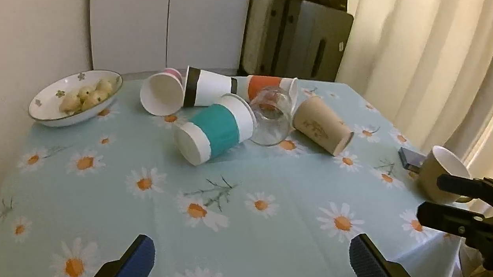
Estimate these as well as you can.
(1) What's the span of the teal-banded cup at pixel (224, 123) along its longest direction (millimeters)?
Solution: Approx. 108 mm
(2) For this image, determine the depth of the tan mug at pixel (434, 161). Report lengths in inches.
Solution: Approx. 12.5 in
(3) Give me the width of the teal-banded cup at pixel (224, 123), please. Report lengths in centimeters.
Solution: Approx. 6.0 cm
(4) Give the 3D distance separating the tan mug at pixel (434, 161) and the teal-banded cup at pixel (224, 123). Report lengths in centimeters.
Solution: Approx. 33.5 cm
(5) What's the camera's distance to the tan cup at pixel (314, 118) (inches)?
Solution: Approx. 14.4 in
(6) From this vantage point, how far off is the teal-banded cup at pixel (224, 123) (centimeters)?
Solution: Approx. 29.9 cm
